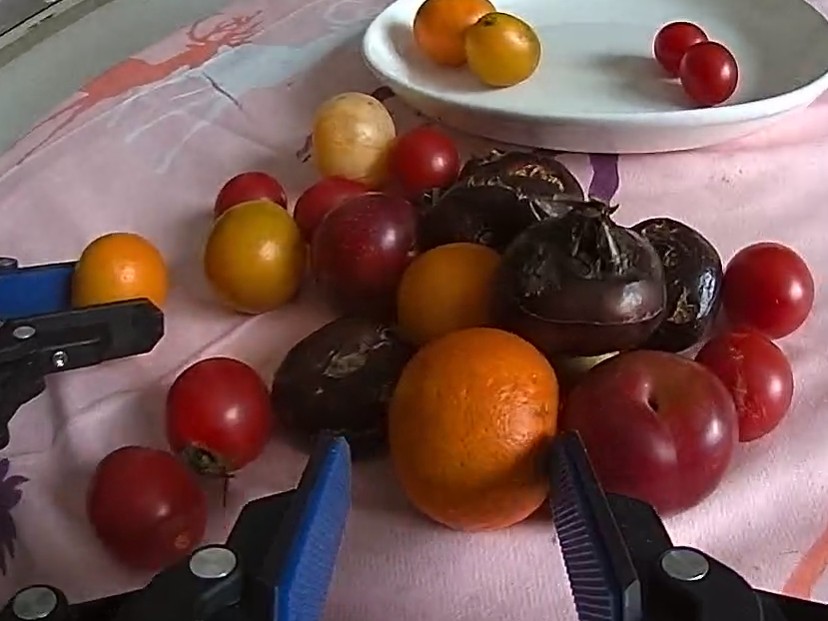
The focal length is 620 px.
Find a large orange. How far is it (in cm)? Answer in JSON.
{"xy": [473, 427], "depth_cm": 12.1}
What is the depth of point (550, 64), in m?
0.318
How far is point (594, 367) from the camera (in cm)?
13.7
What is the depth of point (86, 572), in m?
0.126
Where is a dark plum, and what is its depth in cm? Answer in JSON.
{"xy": [650, 422], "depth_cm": 12.2}
